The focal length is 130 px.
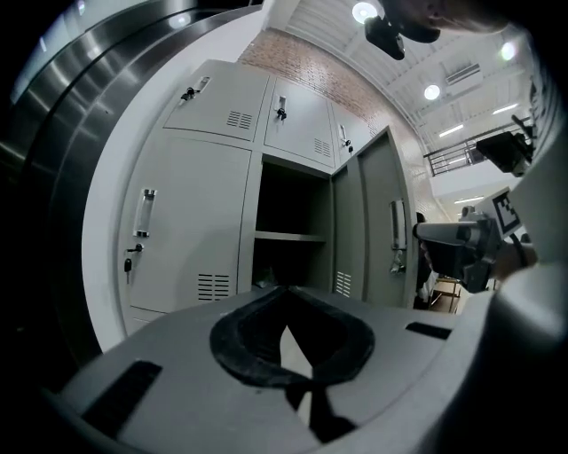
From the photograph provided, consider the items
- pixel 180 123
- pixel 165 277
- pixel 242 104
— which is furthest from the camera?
pixel 242 104

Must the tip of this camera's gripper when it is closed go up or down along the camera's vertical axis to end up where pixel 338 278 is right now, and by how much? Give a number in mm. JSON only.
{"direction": "down", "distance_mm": 108}

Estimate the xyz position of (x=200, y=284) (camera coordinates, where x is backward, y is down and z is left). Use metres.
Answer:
(-0.245, 0.126, 0.181)

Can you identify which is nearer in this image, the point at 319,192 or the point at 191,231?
the point at 191,231

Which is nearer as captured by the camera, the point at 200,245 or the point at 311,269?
the point at 200,245

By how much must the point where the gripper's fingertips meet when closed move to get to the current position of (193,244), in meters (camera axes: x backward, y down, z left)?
(-0.140, -0.013, 0.200)

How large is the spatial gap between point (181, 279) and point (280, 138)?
0.448 m

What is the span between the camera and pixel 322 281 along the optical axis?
0.415 m

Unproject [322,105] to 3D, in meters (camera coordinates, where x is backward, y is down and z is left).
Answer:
(-0.467, -0.533, -0.168)

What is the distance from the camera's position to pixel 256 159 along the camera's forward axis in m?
0.326

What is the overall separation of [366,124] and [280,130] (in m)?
0.639

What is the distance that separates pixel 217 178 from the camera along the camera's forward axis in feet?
0.925

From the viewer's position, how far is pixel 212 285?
25.5 cm

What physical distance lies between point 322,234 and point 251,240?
24.6cm

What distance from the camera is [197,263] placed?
0.248m

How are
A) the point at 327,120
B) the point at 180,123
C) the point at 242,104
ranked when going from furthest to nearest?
the point at 327,120 → the point at 242,104 → the point at 180,123

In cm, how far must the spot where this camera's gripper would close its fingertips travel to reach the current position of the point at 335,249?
32.4

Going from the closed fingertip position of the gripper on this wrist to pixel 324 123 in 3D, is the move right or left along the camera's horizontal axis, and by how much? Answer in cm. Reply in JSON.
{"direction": "right", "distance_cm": 15.0}

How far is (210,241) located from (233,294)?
129 millimetres

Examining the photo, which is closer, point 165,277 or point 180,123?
point 165,277

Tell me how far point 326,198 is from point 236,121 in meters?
0.365

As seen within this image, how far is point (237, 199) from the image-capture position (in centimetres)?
29.7

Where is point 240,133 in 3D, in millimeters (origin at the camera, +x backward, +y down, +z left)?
(-312, -251, 122)

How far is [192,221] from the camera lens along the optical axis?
253mm

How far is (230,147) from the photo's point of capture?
29.9cm

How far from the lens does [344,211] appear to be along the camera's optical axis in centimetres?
37.6

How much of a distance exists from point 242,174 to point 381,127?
2.587 meters
